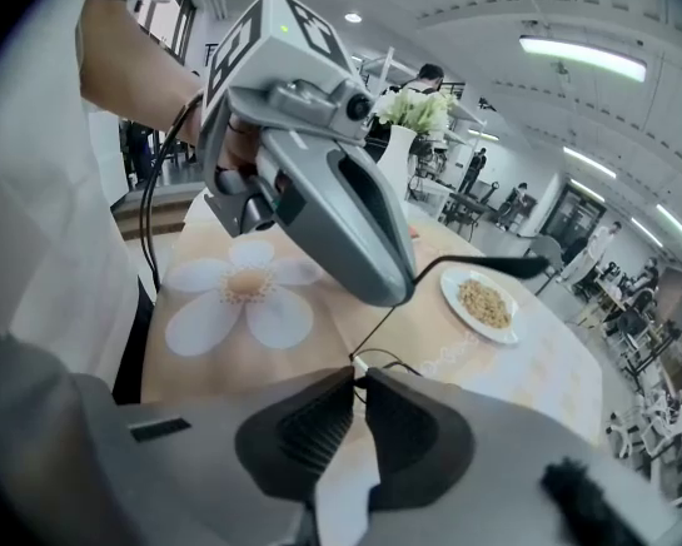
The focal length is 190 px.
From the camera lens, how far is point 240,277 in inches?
8.07

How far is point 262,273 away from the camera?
216mm

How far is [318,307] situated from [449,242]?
0.363 meters

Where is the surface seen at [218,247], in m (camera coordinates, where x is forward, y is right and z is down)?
(0.241, -0.171, -0.035)

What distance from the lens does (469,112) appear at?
1.772 meters

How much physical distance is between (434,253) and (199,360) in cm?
37.7

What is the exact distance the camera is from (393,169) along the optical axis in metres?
0.397

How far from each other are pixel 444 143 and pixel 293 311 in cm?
322.0

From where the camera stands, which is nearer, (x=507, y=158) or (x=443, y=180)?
(x=443, y=180)

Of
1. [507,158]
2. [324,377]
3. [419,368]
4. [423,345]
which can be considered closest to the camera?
[324,377]

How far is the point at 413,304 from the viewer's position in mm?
216

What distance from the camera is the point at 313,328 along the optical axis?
172 mm

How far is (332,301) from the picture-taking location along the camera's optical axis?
0.202 metres

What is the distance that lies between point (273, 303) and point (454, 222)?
11.595 feet

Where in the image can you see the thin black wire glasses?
(514, 266)

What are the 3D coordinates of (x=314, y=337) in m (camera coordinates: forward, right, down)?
(0.165, -0.024, 0.058)

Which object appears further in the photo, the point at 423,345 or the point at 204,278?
the point at 204,278

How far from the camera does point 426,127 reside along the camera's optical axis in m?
0.317
